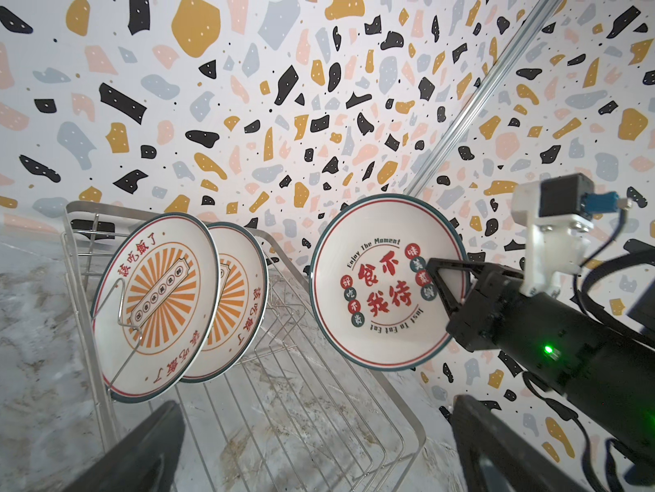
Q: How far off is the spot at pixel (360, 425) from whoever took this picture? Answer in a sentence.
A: It's about 442 millimeters away.
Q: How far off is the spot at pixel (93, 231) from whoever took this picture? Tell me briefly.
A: 414 millimeters or so.
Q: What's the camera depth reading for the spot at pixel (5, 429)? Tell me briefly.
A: Maybe 210 millimeters.
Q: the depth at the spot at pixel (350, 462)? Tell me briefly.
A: Around 378 millimeters.
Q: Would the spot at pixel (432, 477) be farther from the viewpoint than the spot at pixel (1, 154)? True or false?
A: True.
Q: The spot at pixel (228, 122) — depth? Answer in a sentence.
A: The depth is 459 millimeters.
